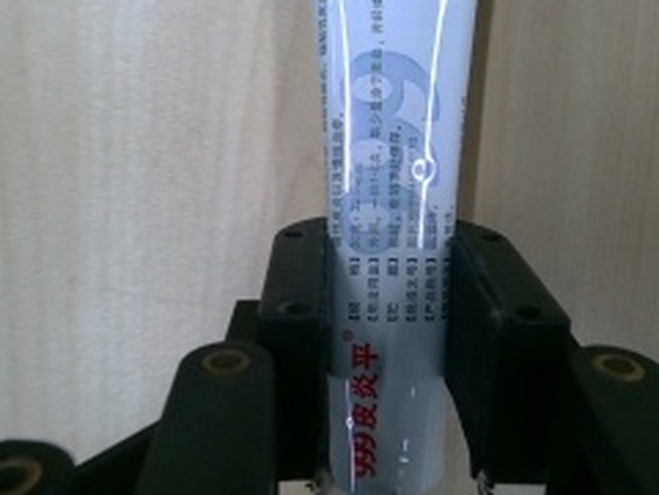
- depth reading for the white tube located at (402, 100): 83 mm.
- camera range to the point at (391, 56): 82 mm.
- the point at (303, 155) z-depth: 117 mm.
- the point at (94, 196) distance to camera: 119 mm.
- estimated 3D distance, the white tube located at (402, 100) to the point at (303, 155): 38 mm.
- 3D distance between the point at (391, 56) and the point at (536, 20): 47 mm.
